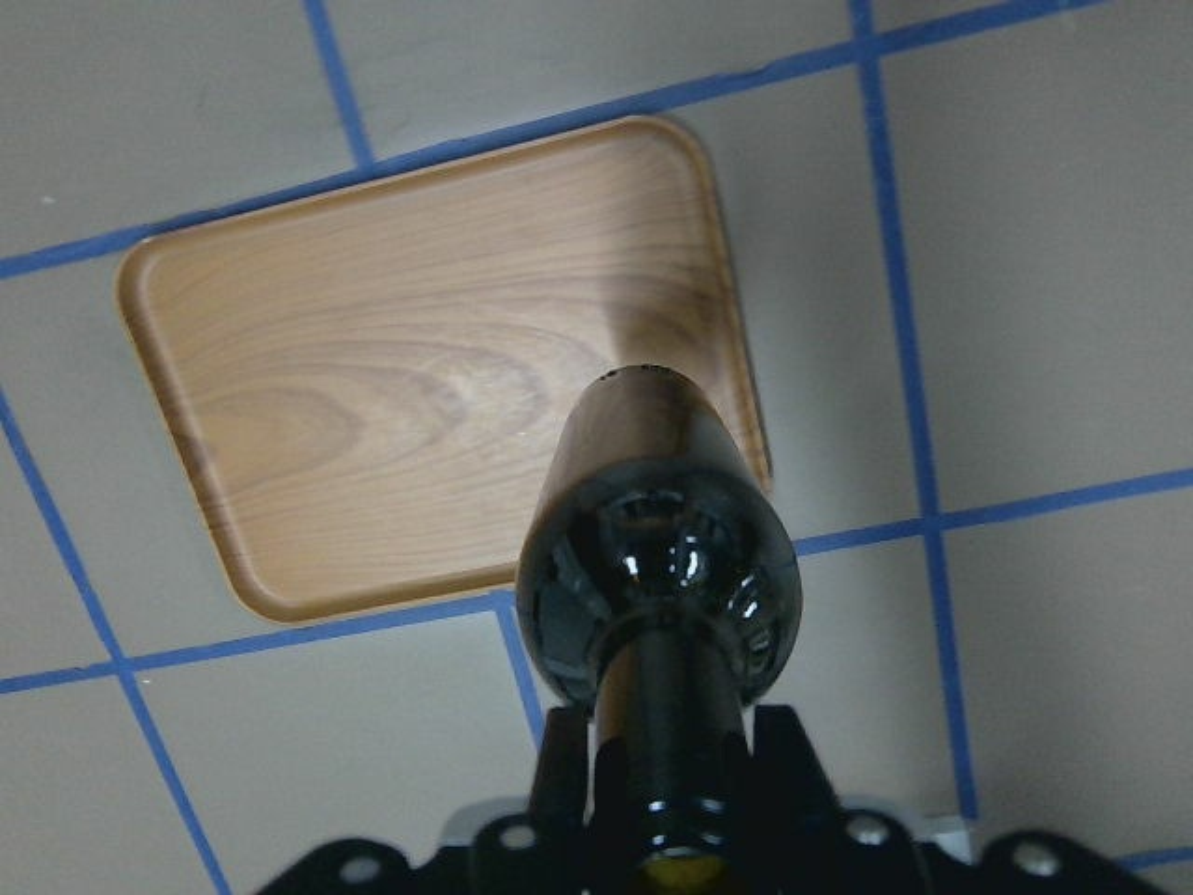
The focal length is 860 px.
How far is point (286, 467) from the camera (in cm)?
47.2
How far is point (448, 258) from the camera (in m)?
0.431
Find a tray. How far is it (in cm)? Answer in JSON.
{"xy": [370, 355], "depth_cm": 44.9}
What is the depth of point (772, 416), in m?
0.448
